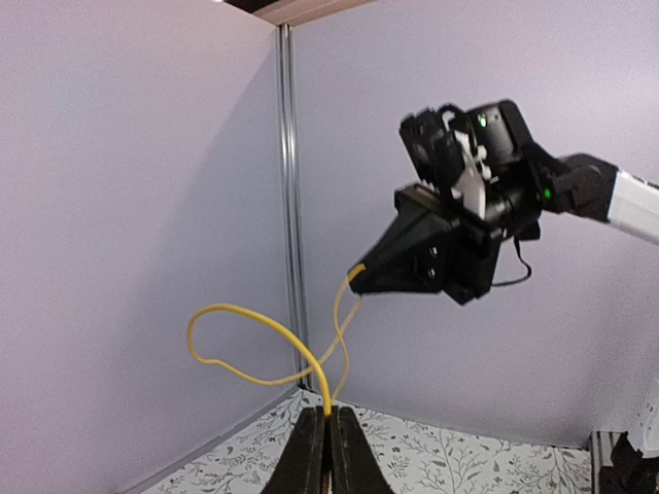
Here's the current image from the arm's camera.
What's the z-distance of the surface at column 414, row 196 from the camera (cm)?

Relative to the camera, the surface at column 414, row 196 sits at a depth of 26.6 centimeters.

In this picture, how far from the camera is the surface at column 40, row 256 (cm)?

The surface at column 40, row 256 sits 38.8 centimeters from the camera.

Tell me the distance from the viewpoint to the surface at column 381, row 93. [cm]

Looking through the camera, the surface at column 381, row 93 is about 68.5 centimeters away.

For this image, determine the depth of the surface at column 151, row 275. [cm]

From the lens, the surface at column 151, row 275 is about 55.3 centimeters away.

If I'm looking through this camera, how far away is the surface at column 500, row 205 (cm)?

Along the camera's viewing axis, the surface at column 500, row 205 is 26.8 centimeters out.

